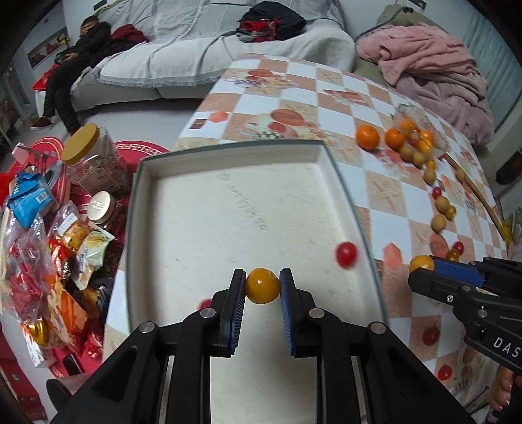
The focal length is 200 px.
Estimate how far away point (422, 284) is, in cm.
10.3
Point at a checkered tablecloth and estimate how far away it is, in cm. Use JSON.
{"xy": [293, 85], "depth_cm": 32.5}
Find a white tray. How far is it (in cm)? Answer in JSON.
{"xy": [228, 212], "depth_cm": 19.6}
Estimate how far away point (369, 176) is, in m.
0.24
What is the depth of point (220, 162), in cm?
21.2
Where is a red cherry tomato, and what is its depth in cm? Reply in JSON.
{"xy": [345, 254], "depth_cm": 17.2}
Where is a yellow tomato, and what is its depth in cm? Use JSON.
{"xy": [262, 286], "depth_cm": 10.9}
